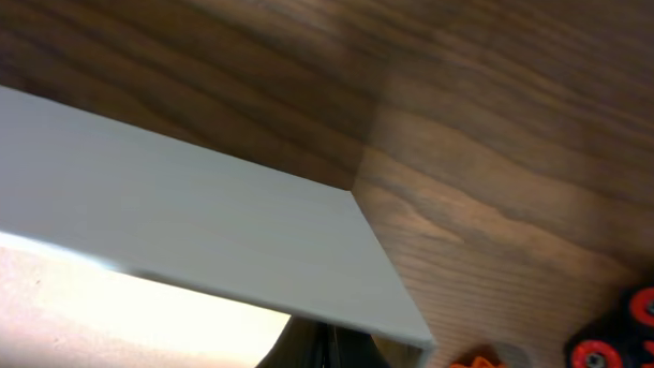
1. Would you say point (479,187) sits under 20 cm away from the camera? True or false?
true
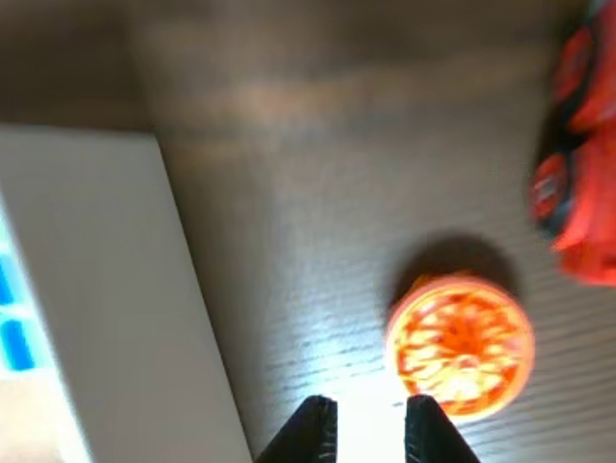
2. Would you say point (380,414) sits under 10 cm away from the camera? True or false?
false
